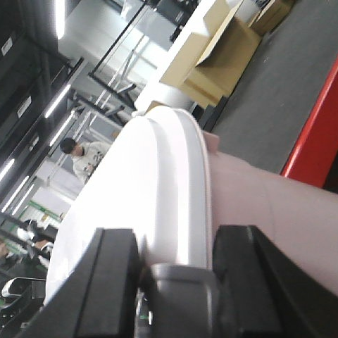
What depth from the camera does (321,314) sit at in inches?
2.74

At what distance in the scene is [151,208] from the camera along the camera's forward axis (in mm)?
130

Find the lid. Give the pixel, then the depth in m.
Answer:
[136, 183], 0.156 m

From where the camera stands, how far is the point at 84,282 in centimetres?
8.6

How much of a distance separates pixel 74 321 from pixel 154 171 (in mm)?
75

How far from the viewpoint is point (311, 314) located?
2.73 inches

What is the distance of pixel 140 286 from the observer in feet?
0.35

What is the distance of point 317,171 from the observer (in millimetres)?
724

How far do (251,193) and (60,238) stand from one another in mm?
135

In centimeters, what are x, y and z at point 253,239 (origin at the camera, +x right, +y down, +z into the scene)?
(2.4, 2.0, 10.1)

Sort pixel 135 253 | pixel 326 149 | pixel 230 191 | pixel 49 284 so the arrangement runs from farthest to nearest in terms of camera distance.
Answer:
pixel 326 149 > pixel 49 284 > pixel 230 191 > pixel 135 253

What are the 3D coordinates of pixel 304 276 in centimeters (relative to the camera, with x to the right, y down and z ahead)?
(3.3, 2.6, 8.5)

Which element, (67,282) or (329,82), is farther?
(329,82)

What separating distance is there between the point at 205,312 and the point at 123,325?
3.1cm

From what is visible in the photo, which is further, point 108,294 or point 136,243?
point 136,243

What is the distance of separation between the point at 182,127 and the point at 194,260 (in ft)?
0.21

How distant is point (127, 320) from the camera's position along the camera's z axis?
7.7 cm

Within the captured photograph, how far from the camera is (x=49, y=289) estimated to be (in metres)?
0.20
